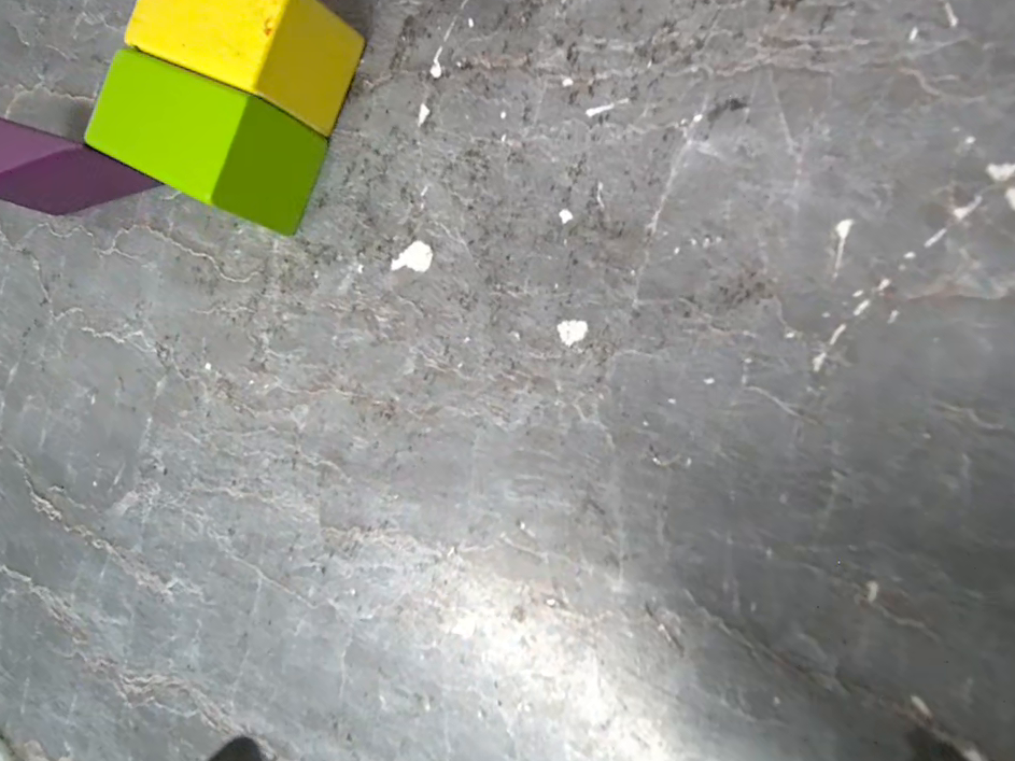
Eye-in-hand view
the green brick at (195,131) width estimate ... 2.8 centimetres
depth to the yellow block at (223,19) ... 19.4 centimetres
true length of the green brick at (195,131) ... 6.5 centimetres
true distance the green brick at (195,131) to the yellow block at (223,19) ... 2.9 centimetres
